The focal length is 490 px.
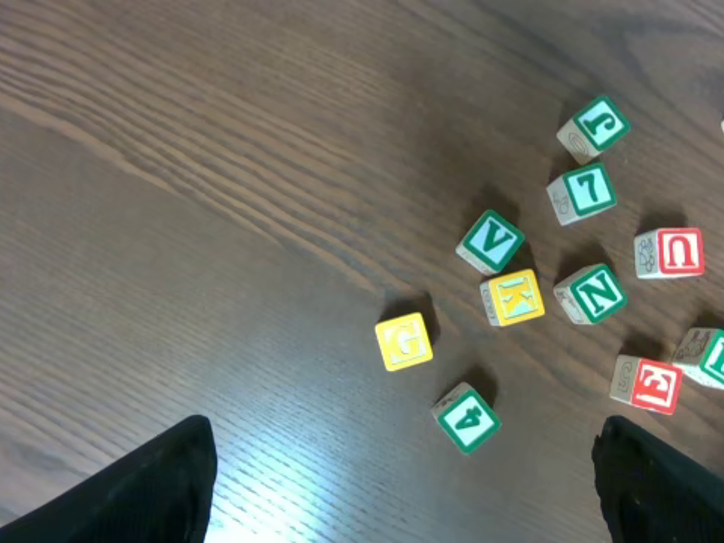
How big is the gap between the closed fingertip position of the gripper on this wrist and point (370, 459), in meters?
0.248

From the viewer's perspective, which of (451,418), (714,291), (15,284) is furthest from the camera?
(15,284)

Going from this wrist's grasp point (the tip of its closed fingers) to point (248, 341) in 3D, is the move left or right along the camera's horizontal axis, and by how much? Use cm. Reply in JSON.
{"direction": "left", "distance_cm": 8.3}

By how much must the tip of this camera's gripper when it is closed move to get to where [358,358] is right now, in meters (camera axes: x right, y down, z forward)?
(-0.009, 0.025, 0.238)

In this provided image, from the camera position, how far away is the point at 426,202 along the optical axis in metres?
0.341

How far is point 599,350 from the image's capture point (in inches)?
12.82

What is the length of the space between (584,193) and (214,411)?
0.282 meters

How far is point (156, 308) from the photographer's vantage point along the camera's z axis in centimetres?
34.2

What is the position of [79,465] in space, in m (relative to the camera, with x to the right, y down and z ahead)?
(-0.185, 0.127, 0.334)

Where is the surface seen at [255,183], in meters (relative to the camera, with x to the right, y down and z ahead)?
(-0.073, -0.061, 0.347)

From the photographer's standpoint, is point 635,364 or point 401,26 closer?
point 635,364

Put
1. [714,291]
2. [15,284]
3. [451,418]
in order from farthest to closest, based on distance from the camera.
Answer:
[15,284] → [714,291] → [451,418]

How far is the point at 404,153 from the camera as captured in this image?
34.5 cm

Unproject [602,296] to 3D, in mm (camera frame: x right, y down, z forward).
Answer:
(153, 16, 299)

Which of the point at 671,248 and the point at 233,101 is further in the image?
the point at 233,101

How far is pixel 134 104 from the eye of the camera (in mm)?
357

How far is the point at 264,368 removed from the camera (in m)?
0.335

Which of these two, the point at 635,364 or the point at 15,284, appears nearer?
the point at 635,364

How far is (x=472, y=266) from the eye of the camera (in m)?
0.335

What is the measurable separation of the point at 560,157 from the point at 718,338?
0.519ft

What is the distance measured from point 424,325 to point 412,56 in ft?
0.639

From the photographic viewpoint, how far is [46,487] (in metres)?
0.334

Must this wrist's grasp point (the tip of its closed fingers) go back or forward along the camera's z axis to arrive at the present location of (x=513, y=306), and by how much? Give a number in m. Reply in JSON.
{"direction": "forward", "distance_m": 0.206}

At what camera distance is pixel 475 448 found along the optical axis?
1.060 ft

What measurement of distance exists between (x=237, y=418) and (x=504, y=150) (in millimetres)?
260

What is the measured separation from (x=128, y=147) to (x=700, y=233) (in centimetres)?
40.9

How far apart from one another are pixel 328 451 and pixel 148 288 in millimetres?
163
